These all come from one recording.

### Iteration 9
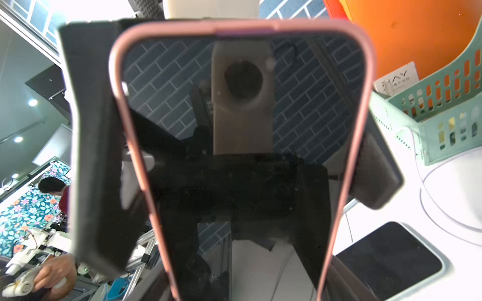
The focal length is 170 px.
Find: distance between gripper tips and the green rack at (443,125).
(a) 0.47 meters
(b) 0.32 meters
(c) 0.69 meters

b

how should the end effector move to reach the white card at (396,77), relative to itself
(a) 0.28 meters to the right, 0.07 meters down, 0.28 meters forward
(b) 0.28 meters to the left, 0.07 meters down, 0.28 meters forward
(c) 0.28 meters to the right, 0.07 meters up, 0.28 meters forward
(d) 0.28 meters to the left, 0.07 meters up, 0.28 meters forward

c


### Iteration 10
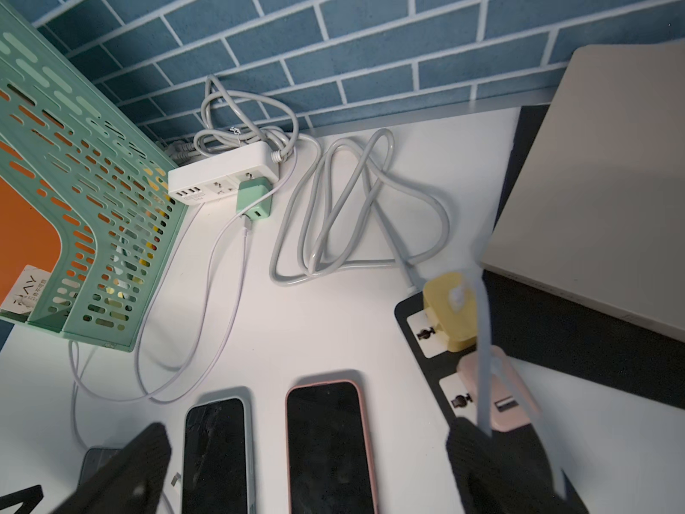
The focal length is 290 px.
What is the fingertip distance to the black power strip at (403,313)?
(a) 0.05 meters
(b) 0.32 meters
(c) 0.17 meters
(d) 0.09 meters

c

